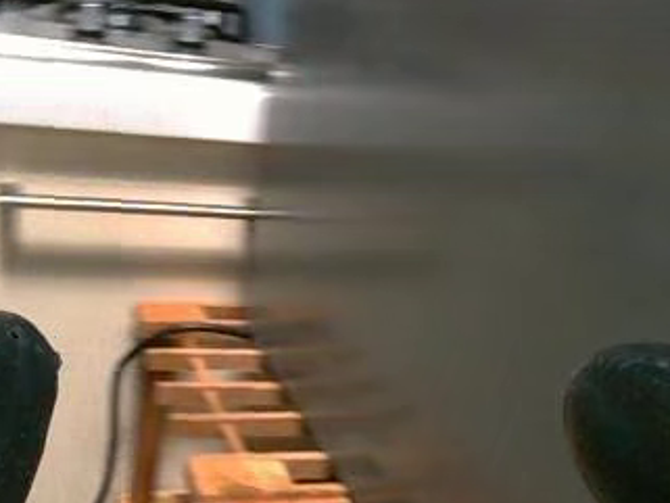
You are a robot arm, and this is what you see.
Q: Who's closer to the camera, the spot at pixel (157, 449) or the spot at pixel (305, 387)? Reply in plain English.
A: The nearer one is the spot at pixel (305, 387).
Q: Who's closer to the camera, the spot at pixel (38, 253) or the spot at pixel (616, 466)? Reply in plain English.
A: The nearer one is the spot at pixel (616, 466).
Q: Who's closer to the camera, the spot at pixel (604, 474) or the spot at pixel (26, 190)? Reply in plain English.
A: The nearer one is the spot at pixel (604, 474).
